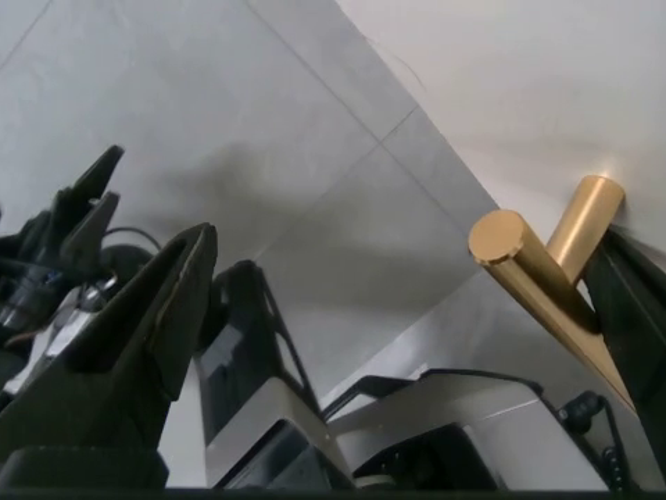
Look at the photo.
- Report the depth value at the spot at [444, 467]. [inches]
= 22.6
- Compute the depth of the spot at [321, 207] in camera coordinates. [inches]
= 28.2
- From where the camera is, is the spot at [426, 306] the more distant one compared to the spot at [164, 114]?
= Yes.
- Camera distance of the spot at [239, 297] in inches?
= 22.0
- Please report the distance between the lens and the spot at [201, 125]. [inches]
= 23.1
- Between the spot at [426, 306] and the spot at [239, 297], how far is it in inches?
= 19.4
